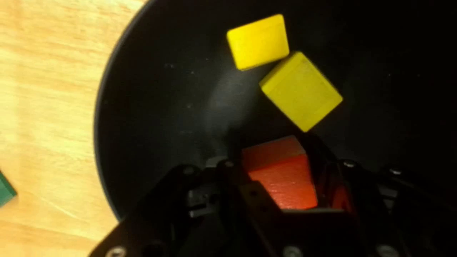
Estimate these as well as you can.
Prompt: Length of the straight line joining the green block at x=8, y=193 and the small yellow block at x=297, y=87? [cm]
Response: Roughly 21.9 centimeters

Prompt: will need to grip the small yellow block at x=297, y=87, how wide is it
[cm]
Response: Roughly 3.8 centimeters

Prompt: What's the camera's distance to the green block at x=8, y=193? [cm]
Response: Roughly 19.5 centimeters

